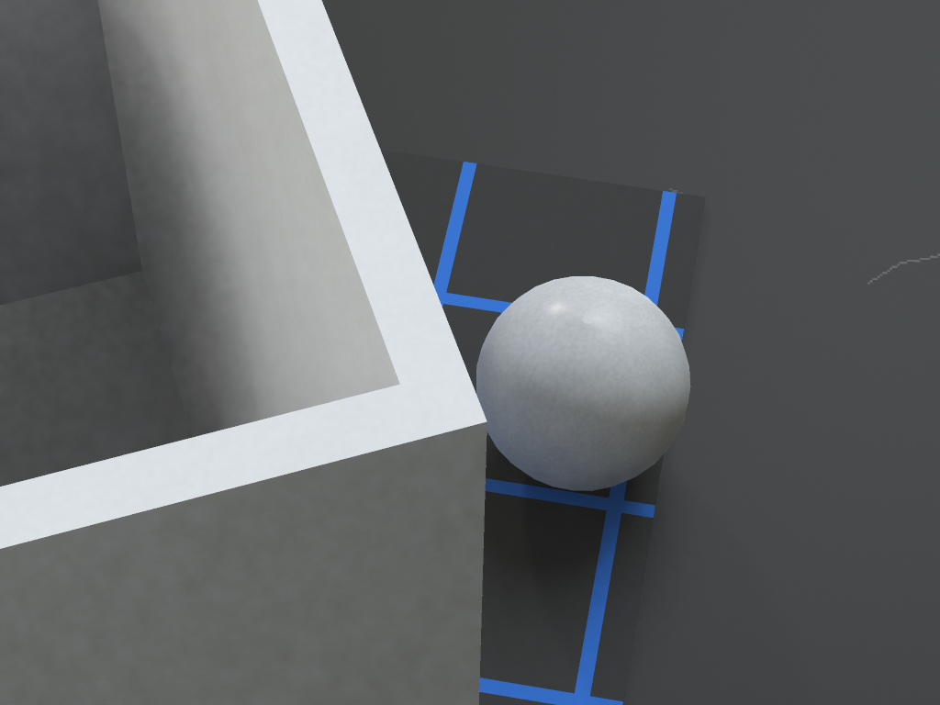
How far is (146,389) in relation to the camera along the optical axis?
1.530ft

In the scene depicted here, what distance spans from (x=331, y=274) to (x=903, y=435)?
0.859 feet

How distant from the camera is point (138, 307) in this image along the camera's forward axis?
47.8cm

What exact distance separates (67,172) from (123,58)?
6.0 centimetres

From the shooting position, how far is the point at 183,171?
345 millimetres

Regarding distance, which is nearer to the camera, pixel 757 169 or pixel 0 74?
pixel 0 74

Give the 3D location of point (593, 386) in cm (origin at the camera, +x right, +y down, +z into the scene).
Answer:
(2.2, 0.6, 42.8)

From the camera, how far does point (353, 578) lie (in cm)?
21.4

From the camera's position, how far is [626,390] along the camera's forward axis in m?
0.429

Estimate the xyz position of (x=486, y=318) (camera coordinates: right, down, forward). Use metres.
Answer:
(0.003, -0.007, 0.481)

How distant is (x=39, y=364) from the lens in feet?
1.540

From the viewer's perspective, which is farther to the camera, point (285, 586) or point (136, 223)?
point (136, 223)

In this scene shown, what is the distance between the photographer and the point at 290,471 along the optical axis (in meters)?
0.198

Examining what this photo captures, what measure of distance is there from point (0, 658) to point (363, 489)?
0.035 m

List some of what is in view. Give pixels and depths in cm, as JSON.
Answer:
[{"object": "ball", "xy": [583, 383], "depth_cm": 42.8}]

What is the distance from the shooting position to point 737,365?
0.477m

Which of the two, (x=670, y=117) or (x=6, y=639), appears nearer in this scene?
(x=6, y=639)

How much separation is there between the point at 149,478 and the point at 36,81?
247 millimetres
